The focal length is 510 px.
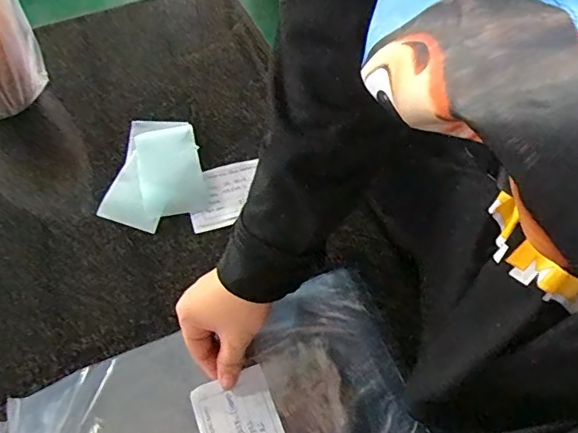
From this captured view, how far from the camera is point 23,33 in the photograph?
478 millimetres

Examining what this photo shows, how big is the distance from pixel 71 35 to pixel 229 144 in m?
0.234

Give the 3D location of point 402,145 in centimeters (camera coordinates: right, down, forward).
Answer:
(7.0, -4.4, 31.3)

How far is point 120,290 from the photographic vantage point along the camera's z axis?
0.441 metres

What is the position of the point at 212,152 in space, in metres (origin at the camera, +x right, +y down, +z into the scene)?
(-0.078, -0.065, 0.520)

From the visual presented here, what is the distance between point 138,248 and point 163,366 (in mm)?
110

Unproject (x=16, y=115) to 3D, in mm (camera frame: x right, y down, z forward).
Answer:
(-281, -104, 527)

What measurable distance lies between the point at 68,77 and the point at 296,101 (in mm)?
345

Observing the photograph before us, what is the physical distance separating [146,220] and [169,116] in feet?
0.427

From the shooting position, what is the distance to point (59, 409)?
1.255 ft

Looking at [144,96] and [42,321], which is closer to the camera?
[42,321]

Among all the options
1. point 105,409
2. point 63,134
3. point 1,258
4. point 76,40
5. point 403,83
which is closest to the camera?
point 403,83

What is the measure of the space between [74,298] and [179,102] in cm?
23.5

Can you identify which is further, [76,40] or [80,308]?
[76,40]

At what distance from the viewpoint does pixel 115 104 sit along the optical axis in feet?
1.769

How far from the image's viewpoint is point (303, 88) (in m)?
0.307

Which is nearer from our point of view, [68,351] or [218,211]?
[68,351]

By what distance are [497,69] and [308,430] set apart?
1.040 feet

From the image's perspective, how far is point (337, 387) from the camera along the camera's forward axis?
0.407 m

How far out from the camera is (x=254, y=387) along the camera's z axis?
397 mm

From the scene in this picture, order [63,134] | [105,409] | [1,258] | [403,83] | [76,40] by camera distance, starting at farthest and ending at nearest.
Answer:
[76,40]
[63,134]
[1,258]
[105,409]
[403,83]

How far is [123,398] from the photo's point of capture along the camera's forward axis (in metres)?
0.399

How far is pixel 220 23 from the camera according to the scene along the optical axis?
0.604 meters
